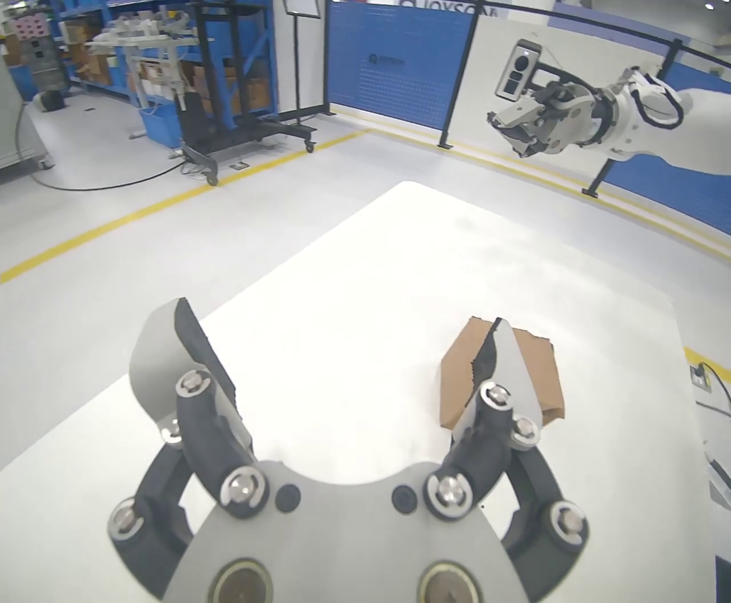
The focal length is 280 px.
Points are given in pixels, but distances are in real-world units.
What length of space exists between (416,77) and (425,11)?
512 mm

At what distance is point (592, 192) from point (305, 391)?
321.3 centimetres

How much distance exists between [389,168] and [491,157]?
116.0cm

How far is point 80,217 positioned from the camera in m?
1.507

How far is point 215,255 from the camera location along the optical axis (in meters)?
1.347

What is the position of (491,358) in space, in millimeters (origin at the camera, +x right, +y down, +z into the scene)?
(52, 19, 99)

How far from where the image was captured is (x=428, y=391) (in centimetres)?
29.1

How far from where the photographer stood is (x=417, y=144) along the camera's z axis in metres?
2.852

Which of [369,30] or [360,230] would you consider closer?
[360,230]

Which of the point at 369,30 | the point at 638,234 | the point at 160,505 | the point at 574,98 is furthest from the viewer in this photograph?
the point at 369,30

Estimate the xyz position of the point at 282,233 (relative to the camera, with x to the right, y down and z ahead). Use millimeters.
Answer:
(-371, -404, 1516)

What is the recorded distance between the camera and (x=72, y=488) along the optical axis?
18.5 cm

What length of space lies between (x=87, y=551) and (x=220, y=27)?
8.973 ft

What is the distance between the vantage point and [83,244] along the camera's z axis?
52.49 inches

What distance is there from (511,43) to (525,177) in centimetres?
108.5

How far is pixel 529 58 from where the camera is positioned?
12.30 inches

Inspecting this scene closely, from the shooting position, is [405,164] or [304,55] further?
[304,55]

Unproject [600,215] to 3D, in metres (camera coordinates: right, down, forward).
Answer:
(2.052, -0.743, 2.111)

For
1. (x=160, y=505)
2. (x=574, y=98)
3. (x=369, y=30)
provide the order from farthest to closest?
(x=369, y=30), (x=574, y=98), (x=160, y=505)

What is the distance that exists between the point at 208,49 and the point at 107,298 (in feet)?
5.785

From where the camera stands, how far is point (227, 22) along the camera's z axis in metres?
1.742

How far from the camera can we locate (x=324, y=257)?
1.415 feet

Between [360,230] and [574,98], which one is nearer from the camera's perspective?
[574,98]
